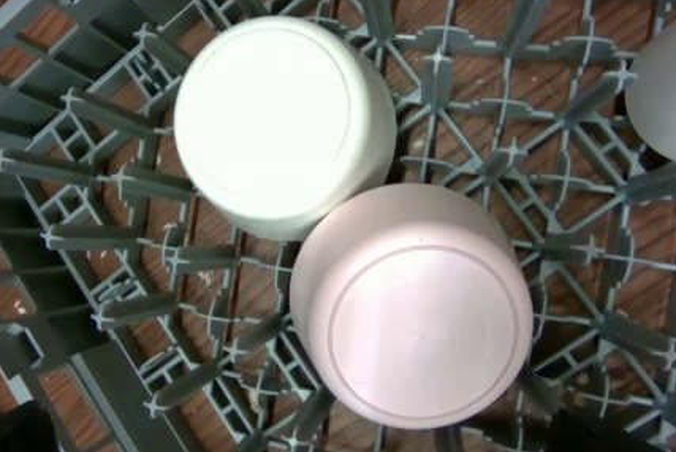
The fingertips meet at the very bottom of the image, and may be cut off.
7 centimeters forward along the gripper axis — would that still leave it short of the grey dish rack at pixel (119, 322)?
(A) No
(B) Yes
B
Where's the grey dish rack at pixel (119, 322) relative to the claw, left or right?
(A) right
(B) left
B
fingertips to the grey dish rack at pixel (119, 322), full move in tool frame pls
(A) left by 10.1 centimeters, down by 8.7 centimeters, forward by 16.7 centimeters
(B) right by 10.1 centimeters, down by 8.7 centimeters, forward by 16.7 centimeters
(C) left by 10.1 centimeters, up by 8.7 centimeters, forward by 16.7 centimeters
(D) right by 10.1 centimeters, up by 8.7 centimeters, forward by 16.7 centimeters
A
